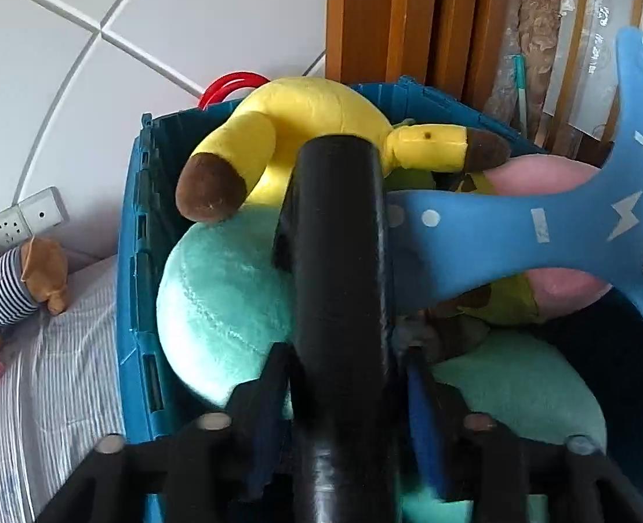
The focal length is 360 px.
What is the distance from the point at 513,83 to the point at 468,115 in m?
0.660

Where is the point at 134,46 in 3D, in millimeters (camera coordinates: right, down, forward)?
(-336, -377, 482)

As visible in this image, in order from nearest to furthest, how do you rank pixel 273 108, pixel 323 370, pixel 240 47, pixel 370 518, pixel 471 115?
1. pixel 370 518
2. pixel 323 370
3. pixel 273 108
4. pixel 471 115
5. pixel 240 47

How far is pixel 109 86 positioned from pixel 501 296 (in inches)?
26.33

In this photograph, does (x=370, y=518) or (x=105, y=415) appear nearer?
(x=370, y=518)

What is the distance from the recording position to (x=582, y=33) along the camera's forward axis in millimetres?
781

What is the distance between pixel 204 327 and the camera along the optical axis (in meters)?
0.126

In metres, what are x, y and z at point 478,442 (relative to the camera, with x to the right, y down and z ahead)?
(0.034, 0.040, 0.065)

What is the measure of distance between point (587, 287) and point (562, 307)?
21 mm

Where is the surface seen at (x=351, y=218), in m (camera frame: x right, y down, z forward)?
(0.010, -0.014, 0.120)

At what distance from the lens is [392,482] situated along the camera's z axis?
8.6 cm

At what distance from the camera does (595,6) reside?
0.695 metres

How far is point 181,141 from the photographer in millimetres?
433

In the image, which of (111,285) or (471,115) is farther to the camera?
(111,285)

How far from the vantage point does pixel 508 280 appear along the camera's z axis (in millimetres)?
189

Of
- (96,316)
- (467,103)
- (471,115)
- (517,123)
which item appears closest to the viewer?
(471,115)

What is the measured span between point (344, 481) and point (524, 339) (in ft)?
0.545

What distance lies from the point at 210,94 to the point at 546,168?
55.2 centimetres

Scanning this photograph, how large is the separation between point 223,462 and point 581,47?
142.0cm

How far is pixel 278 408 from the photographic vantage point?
8.6 cm

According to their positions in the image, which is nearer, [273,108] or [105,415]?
[273,108]

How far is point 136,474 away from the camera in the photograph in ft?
0.203

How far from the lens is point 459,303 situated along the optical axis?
206mm
